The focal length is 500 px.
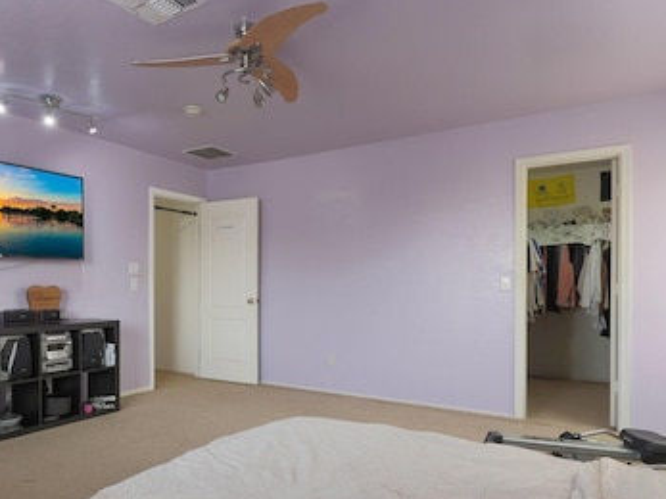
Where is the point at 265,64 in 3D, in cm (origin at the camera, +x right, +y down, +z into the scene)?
(-38, -96, 264)

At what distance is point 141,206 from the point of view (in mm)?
4864

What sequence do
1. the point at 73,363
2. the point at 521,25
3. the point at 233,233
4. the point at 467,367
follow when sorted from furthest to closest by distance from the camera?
the point at 233,233, the point at 467,367, the point at 73,363, the point at 521,25

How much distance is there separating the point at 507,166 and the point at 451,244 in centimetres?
77

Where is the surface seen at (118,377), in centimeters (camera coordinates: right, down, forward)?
(-185, 110, 394)

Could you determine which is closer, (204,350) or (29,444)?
(29,444)

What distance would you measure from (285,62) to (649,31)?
6.45 ft

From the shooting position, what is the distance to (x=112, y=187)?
4.54m

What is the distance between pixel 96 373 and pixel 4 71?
2445mm

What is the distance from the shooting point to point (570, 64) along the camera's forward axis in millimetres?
3497

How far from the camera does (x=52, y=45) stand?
269cm

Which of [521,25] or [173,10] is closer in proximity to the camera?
[173,10]

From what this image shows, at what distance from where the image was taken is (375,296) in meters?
4.92

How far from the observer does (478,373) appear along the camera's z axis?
447 cm

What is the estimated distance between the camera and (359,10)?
8.62 feet

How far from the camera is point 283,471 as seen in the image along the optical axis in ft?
5.02

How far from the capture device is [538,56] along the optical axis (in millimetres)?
3349

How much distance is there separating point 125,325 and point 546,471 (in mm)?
4016

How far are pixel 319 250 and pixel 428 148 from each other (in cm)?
141

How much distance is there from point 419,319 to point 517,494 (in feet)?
10.7

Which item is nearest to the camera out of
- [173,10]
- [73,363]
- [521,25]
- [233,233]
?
[173,10]

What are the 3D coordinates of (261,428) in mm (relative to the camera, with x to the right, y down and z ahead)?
(-299, 730, 1954)
